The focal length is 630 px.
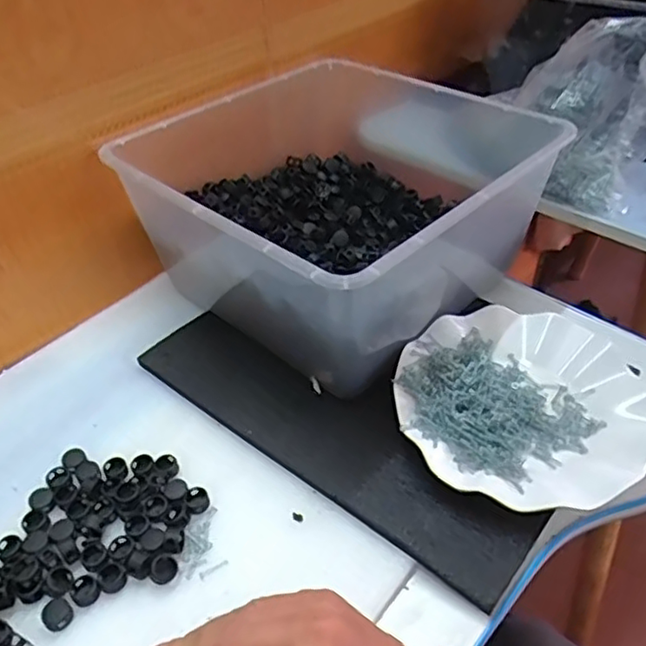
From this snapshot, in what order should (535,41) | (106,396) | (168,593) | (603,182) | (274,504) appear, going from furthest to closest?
(535,41) → (603,182) → (106,396) → (274,504) → (168,593)

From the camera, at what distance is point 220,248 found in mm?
465

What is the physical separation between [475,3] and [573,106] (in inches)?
11.47

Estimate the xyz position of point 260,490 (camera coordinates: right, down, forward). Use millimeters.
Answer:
(-44, 119, 448)

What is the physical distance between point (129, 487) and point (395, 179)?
42.0 centimetres

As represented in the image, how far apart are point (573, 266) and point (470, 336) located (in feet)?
4.22

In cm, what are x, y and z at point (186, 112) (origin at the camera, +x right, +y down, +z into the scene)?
(-13.0, -20.0, 59.9)

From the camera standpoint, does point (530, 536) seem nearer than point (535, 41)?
Yes

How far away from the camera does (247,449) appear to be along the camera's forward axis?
0.47m

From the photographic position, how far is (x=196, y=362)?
539 millimetres

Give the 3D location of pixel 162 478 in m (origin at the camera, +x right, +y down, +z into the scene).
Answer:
(-0.116, 0.112, 0.454)

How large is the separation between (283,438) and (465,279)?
243 mm

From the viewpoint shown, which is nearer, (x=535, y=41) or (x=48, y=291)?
(x=48, y=291)

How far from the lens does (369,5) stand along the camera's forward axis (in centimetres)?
77.0

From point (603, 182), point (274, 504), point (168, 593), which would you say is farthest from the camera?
point (603, 182)

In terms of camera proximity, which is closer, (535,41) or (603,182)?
(603,182)

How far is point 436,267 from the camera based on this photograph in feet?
1.89

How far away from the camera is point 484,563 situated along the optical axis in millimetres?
398

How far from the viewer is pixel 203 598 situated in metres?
0.39

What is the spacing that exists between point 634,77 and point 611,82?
2.3cm

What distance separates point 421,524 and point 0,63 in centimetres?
44.5

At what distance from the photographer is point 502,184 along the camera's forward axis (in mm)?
464

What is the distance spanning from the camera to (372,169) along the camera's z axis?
0.69m
